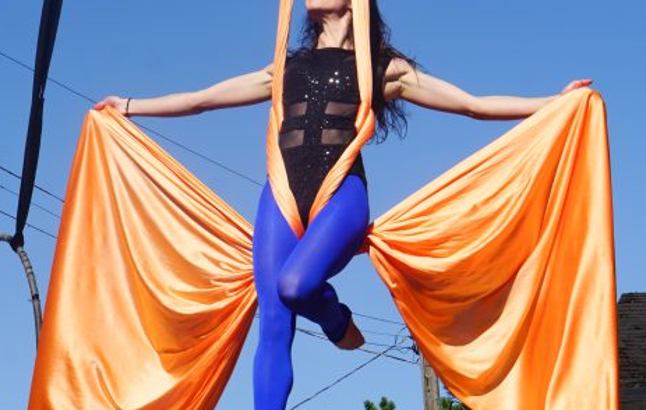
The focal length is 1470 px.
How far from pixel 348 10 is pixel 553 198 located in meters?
1.00

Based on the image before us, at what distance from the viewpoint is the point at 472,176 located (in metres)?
5.09

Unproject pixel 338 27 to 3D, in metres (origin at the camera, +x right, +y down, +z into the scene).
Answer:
(0.06, -0.64, 5.26)

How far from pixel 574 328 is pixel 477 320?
1.09 feet

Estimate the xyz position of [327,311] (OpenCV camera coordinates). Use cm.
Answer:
(1, 36, 491)

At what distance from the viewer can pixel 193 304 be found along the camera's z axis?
5.22m

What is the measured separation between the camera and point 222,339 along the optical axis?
514 cm

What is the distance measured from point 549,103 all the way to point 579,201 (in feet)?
1.18

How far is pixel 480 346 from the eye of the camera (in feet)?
16.2

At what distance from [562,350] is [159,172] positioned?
161 centimetres

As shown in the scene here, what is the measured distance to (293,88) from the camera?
16.7ft

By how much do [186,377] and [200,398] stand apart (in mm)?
90

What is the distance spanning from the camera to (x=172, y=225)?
17.5ft

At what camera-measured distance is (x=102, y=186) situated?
17.7ft

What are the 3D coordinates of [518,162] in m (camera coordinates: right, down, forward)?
(0.67, -0.15, 5.06)

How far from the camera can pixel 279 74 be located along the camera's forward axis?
5108 mm

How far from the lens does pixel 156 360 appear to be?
522 cm

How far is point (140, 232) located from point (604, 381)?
5.74 feet
